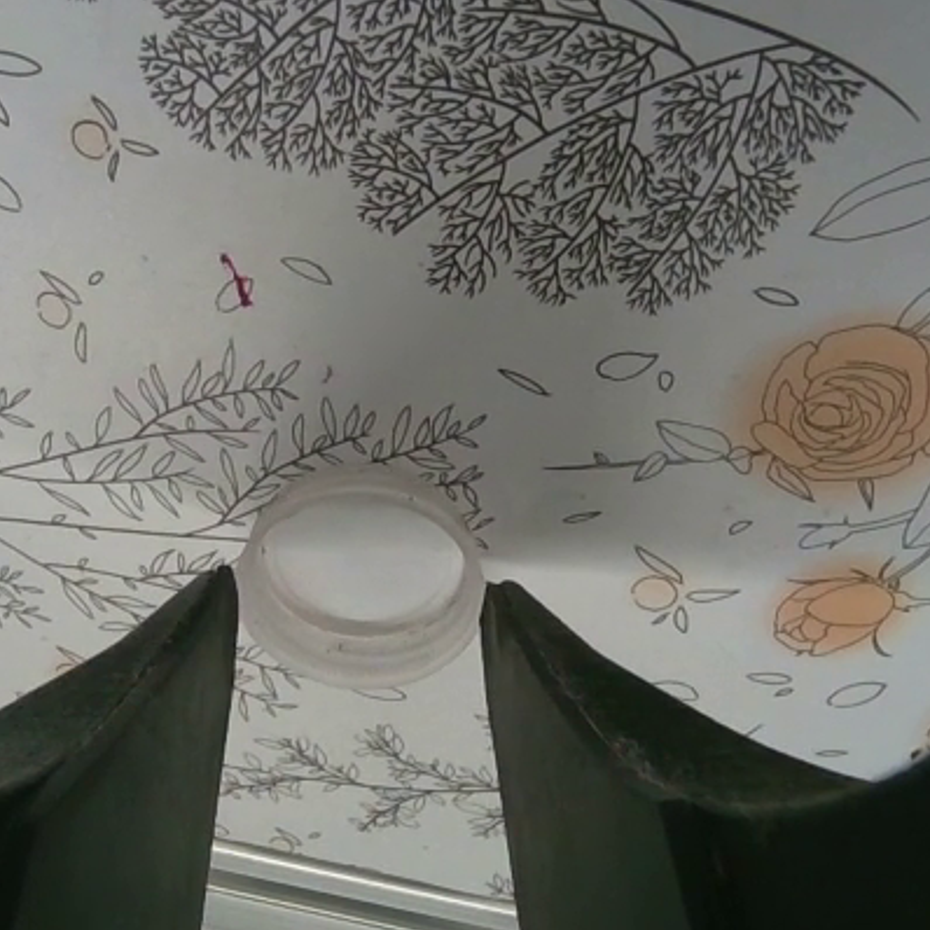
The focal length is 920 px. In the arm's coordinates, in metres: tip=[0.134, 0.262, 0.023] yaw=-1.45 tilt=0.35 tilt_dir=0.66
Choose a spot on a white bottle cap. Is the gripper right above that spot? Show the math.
White bottle cap: pixel (356, 573)
Spot straight below the gripper: (374, 542)
Offset right in the picture ≈ -0.003 m
Offset up in the picture ≈ -0.008 m
Picture right, in the arm's axes = (cos(yaw), sin(yaw)) = (cos(-1.45), sin(-1.45)) = (0.121, -0.993)
Picture up, in the arm's axes = (-sin(yaw), cos(yaw)) = (0.993, 0.121)
Move = offset right * picture right + offset up * picture up = -0.003 * (0.121, -0.993) + (-0.008) * (0.993, 0.121) = (-0.008, 0.002) m
Target = tip + move = (0.134, 0.262) + (-0.008, 0.002) = (0.126, 0.264) m
Length of the move = sqrt((-0.008)^2 + 0.002^2) = 0.008 m
Lined up (within 0.02 m)? 0.008 < 0.02, so yes
